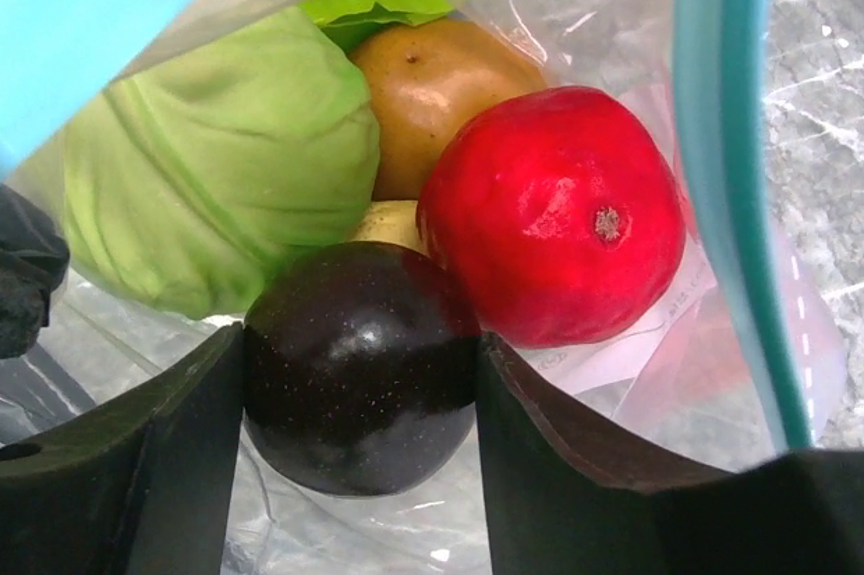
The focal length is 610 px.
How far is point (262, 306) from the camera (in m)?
0.140
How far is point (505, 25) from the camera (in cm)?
25.2
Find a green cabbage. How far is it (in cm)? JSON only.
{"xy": [216, 171], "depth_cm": 14.5}
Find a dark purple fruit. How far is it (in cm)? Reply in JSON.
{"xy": [360, 354], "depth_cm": 12.9}
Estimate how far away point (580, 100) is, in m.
0.152
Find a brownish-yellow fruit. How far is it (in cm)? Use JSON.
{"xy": [439, 74], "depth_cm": 19.2}
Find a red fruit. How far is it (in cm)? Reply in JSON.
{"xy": [552, 213], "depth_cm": 14.1}
